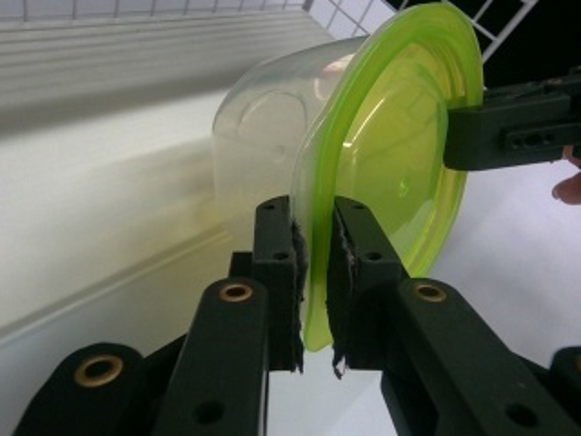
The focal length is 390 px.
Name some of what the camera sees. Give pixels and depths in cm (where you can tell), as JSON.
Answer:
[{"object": "green lid", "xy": [394, 155], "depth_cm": 15.2}, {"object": "clear plastic container", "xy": [269, 137]}]

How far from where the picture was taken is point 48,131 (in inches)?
6.56

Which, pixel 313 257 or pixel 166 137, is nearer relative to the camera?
pixel 313 257

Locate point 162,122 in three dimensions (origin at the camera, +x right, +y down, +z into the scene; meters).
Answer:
(-0.066, -0.049, 0.198)

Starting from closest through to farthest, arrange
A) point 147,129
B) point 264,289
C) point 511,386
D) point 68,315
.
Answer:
1. point 511,386
2. point 264,289
3. point 68,315
4. point 147,129

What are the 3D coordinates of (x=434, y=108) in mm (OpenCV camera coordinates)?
(53, -41, 147)

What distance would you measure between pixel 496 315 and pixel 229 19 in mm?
269

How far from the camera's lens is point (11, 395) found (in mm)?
123

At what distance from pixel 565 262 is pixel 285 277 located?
32.0 centimetres

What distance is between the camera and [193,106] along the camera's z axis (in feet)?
0.706

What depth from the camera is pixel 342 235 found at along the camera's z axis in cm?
9.1

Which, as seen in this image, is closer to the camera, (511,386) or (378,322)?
(511,386)

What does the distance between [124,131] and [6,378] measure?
11.3 centimetres

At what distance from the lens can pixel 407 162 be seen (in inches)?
6.26

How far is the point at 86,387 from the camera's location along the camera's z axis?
5.1 cm

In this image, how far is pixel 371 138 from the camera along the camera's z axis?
140 mm

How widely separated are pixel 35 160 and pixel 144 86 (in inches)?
2.93

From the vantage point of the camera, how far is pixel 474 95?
0.497 feet
